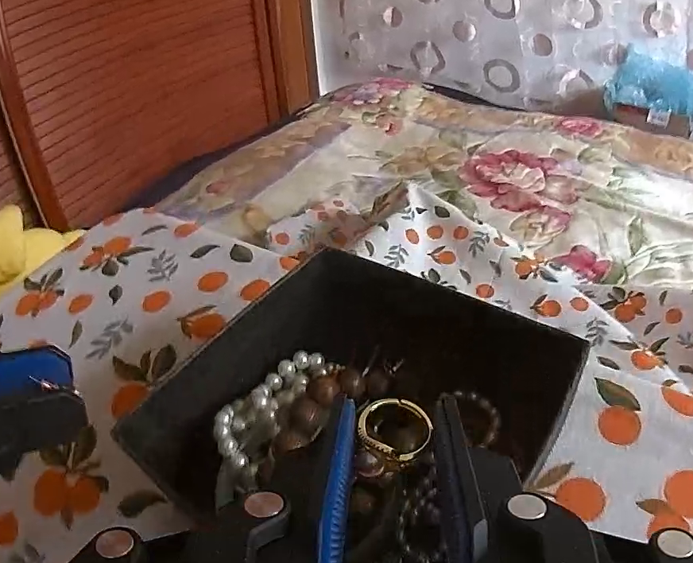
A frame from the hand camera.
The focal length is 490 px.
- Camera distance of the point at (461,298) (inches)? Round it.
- 7 in
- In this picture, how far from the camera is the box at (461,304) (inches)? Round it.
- 7 in
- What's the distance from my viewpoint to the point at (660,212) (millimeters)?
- 814 mm
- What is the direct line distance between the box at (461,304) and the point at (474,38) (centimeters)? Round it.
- 194 cm
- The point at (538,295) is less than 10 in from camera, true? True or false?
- False
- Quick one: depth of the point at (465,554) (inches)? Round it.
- 3 in
